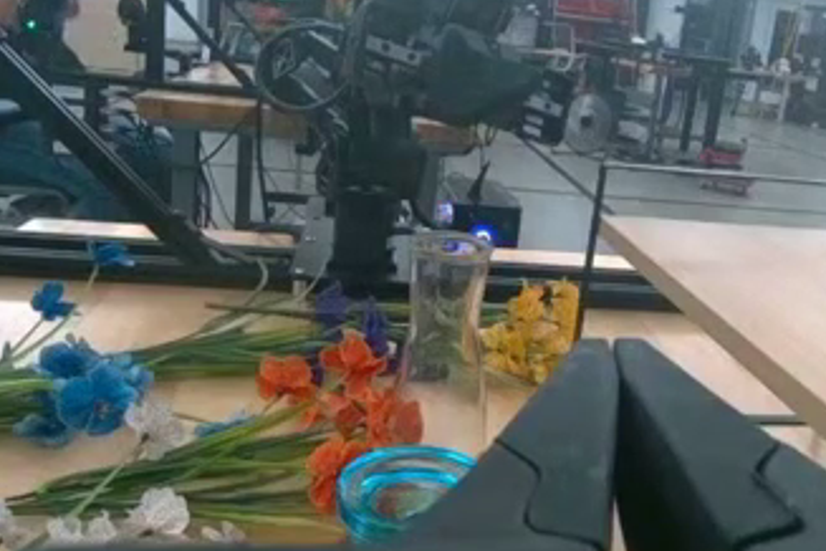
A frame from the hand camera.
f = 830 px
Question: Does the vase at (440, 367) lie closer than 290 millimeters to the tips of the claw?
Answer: No

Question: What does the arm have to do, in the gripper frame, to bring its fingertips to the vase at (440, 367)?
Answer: 70 millimeters to the left, 186 millimeters down and 346 millimeters forward

